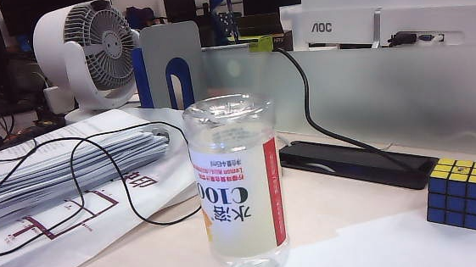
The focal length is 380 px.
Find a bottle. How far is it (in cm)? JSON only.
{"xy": [229, 129], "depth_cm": 24.9}
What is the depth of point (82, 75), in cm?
83.9
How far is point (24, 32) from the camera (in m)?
1.53
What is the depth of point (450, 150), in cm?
63.2
